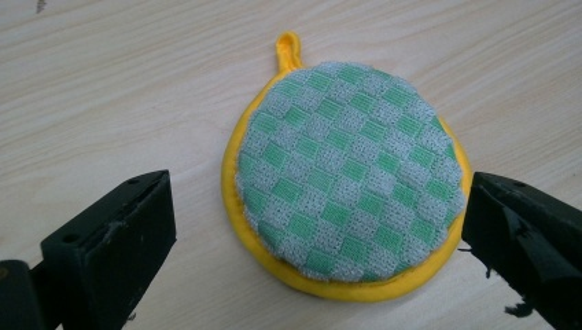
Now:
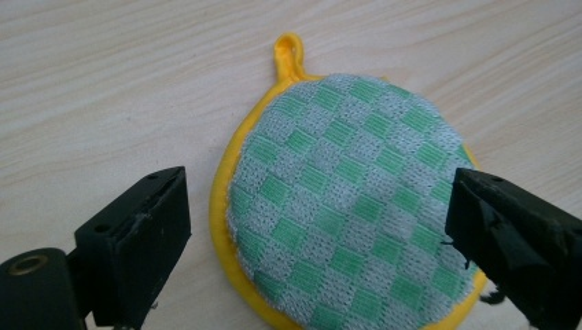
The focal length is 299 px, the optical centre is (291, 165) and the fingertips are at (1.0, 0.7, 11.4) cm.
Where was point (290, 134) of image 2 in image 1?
[287, 110]
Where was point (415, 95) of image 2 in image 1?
[395, 77]
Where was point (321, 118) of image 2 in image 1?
[314, 97]
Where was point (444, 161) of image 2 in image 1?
[420, 130]
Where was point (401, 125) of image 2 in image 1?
[382, 101]
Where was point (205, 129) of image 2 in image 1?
[217, 115]
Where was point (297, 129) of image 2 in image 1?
[293, 106]
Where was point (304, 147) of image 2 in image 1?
[299, 121]
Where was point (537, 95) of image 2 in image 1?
[513, 79]
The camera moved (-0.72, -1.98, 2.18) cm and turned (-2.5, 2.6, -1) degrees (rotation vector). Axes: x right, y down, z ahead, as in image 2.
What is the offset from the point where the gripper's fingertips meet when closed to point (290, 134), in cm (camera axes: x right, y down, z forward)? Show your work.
Match in image 1: (287, 110)
Lens distortion: small
With the camera's turn undone = (287, 110) rotated by (2.5, -2.6, 1) degrees = (274, 96)
Disparity in y = 96 - 134 = -38 px
Pixels from centre = 96 - 165 = -69 px
Depth = (focal length * move down - pixels from centre * move ahead) / disparity = (299 * (-1.98) - (-69) * 2.18) / (-38) = (-592.02 - (-150.42)) / (-38) = -441.6 / (-38) = 11.6 cm
Right of the camera = (x - centre x) * depth / focal length = (290 - 291) * 11.6 / 299 = 0.0 cm
Down from the camera = (y - centre y) * depth / focal length = (134 - 165) * 11.6 / 299 = -1.2 cm
Offset = (right, down, depth) - fingertips = (0.0, -1.2, 11.6) - (1.0, 0.7, 11.4) = (-1.0, -1.9, 0.2) cm
Would closing now pinch that exact spot? maybe
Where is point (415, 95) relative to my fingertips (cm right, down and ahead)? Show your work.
Match in image 1: (395, 77)
Lens distortion: small
With the camera's turn undone = (395, 77) rotated by (2.5, -2.6, 1) degrees = (383, 66)
Disparity in x = 383 - 415 = -32 px
Pixels from centre = 383 - 291 = 92 px
Depth = (focal length * move right - pixels from centre * move ahead) / disparity = (299 * (-0.72) - 92 * 2.18) / (-32) = (-215.28 - 200.56) / (-32) = -415.84 / (-32) = 13.0 cm
Right of the camera = (x - centre x) * depth / focal length = (415 - 291) * 13.0 / 299 = 5.4 cm
Down from the camera = (y - centre y) * depth / focal length = (95 - 165) * 13.0 / 299 = -3.0 cm
Offset = (right, down, depth) - fingertips = (5.4, -3.0, 13.0) - (1.0, 0.7, 11.4) = (4.4, -3.7, 1.6) cm
Would closing now pinch that exact spot? no
